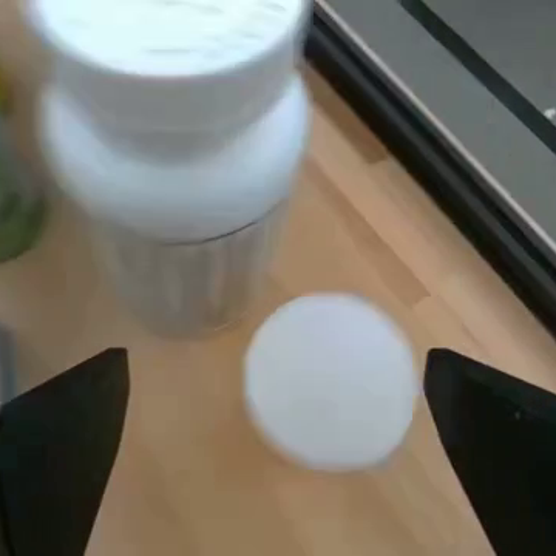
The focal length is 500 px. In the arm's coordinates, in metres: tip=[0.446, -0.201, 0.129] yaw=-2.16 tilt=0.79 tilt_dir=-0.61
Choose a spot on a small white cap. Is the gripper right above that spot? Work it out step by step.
Small white cap: pixel (328, 379)
Spot straight below the gripper: (276, 385)
Gap right in the image ~ 0.013 m
Gap up in the image ~ 0.002 m
Image right, in the arm's axes = (cos(yaw), sin(yaw)) = (cos(-2.16), sin(-2.16)) = (-0.556, -0.831)
Image up, in the arm's axes = (-sin(yaw), cos(yaw)) = (0.831, -0.556)
Move = gap right * image right + gap up * image up = 0.013 * (-0.556, -0.831) + 0.002 * (0.831, -0.556) = (-0.006, -0.012) m
New position = tip + move = (0.446, -0.201) + (-0.006, -0.012) = (0.440, -0.213) m
Length of the move = sqrt((-0.006)**2 + (-0.012)**2) = 0.013 m
Lined up (within 0.02 m)? 0.013 < 0.02, so yes
